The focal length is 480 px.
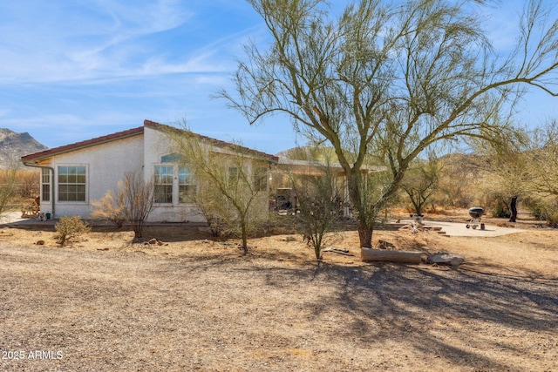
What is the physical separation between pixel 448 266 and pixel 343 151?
4058 mm

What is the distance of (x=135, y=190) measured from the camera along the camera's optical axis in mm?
16016

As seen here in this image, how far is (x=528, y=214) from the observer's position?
32812 millimetres

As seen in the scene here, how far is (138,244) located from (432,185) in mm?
19821

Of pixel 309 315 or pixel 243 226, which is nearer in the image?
pixel 309 315

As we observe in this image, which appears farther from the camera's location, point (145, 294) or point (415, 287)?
point (415, 287)

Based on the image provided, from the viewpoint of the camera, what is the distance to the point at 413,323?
20.2ft

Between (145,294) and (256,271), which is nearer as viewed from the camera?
(145,294)

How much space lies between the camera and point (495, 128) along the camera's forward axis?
38.9 ft

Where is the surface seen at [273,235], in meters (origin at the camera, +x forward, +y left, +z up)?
(16.11, 0.19, -1.66)

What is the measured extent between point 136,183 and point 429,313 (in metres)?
13.1

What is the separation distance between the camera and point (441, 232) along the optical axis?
59.9 feet

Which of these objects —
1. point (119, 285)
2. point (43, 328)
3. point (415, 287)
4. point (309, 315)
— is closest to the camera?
point (43, 328)

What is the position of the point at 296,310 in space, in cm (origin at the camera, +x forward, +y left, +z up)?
(654, -23, -169)

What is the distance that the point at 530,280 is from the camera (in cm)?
1044

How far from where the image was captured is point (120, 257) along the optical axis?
432 inches

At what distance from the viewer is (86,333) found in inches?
196

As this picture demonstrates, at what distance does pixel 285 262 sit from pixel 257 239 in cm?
423

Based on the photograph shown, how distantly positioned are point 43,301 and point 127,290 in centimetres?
126

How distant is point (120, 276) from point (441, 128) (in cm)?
815

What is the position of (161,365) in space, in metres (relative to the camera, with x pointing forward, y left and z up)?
(4.25, 1.04, -1.59)

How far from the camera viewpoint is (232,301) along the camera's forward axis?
271 inches

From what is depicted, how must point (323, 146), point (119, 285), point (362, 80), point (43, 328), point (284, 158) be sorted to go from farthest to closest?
point (284, 158) → point (323, 146) → point (362, 80) → point (119, 285) → point (43, 328)
